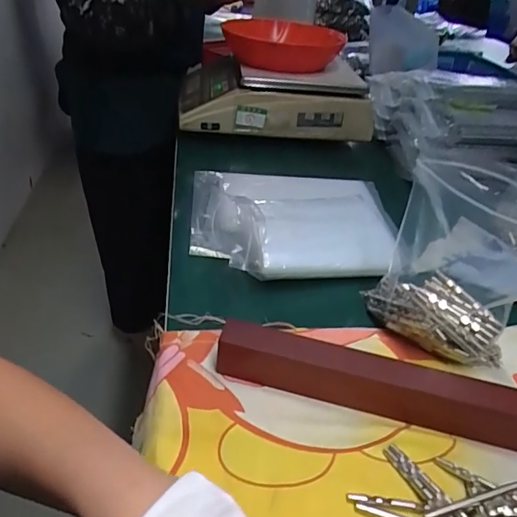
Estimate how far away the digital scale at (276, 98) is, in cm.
80.8
